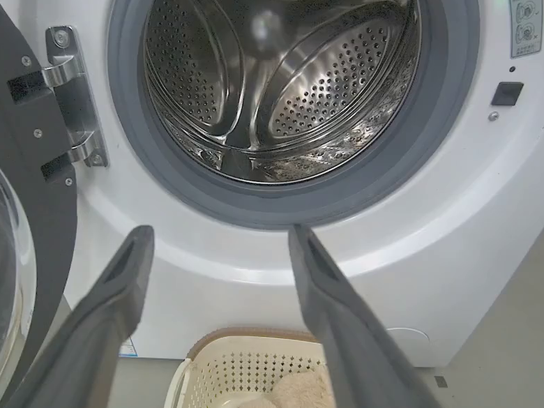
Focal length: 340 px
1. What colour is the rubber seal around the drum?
The rubber seal is grey.
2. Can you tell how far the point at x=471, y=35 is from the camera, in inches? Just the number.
12.2
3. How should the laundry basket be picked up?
Grip it by its rim.
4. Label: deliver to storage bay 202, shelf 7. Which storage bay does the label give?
The label gives storage bay 202.
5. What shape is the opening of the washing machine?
The opening is round.
